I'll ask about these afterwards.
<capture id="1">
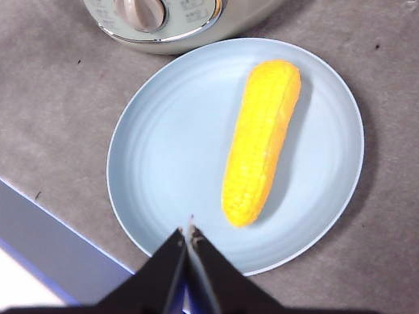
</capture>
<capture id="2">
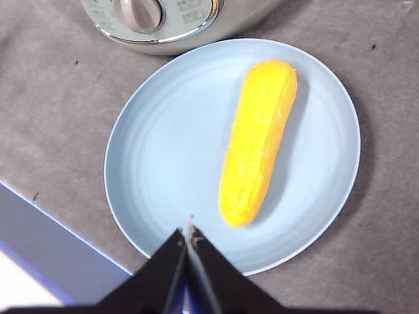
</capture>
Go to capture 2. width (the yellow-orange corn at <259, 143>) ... 37 mm
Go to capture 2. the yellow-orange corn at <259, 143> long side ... 129 mm
